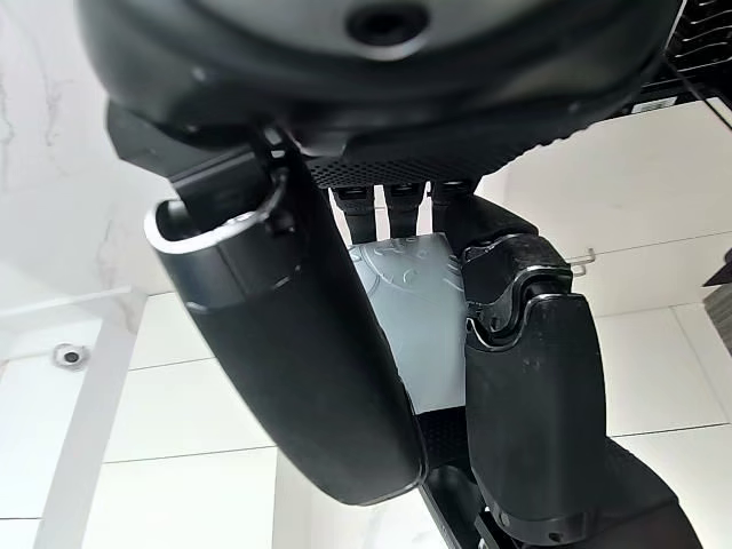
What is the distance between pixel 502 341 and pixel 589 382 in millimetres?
21

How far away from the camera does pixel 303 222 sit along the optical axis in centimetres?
6.1

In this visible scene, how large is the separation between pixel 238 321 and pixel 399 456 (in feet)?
0.184

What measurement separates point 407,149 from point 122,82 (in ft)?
0.141

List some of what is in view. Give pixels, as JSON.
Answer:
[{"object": "wall", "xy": [641, 355]}]

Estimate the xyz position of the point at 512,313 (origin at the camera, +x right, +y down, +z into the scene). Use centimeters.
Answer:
(3.3, 0.6, 7.7)

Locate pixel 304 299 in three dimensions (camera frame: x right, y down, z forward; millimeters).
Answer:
(-11, 2, 63)

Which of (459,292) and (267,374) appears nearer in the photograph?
(267,374)

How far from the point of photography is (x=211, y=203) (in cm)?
5.7

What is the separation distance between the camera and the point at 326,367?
0.228 feet

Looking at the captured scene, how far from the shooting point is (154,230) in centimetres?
5.9

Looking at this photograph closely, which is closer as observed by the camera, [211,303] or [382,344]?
[211,303]

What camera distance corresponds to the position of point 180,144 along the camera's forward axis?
0.174ft

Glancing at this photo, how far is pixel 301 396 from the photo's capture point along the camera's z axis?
7.0cm

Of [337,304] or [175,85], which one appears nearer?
[175,85]

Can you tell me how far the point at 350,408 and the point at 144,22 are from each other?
72mm

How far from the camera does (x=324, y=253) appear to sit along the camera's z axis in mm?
66

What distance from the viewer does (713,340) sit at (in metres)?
1.032
